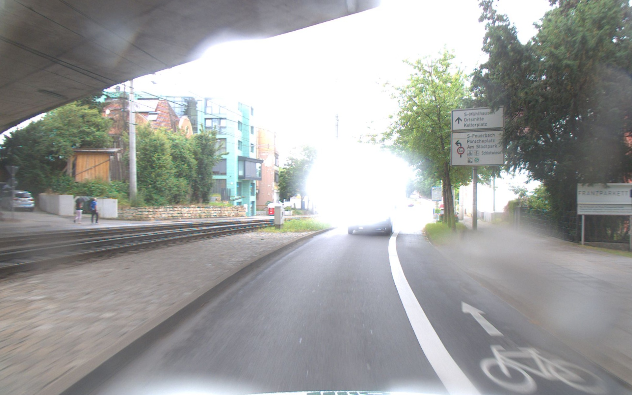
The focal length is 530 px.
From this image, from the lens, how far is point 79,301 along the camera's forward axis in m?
6.96

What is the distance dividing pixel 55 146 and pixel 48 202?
32.0 feet

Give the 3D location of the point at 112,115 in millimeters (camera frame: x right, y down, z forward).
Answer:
(-21857, -7869, 55747)

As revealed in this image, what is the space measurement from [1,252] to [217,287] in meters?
8.09

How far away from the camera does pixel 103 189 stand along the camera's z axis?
4780 cm

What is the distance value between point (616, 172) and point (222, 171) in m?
65.8

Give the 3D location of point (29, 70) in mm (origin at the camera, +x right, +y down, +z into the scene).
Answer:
(-11901, -4808, 21689)

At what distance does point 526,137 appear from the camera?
17.9 metres

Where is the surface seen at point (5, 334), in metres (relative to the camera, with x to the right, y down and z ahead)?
(-3.12, 1.33, 5.25)

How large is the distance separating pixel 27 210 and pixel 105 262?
130ft

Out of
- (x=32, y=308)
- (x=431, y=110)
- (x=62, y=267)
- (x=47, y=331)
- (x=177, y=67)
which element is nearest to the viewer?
(x=47, y=331)

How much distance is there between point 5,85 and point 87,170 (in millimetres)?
25818

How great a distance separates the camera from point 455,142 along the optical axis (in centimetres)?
2058

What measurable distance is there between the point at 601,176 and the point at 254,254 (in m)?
11.7

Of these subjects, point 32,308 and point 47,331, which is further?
point 32,308

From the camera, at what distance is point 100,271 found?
987cm

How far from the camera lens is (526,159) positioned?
18079mm

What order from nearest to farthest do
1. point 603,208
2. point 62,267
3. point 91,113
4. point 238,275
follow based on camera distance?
point 238,275 < point 62,267 < point 603,208 < point 91,113

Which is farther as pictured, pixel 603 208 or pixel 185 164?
pixel 185 164

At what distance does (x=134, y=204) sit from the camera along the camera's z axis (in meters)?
45.9

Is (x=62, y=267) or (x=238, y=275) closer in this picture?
(x=238, y=275)

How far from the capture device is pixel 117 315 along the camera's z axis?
6091mm

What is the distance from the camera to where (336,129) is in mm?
41322
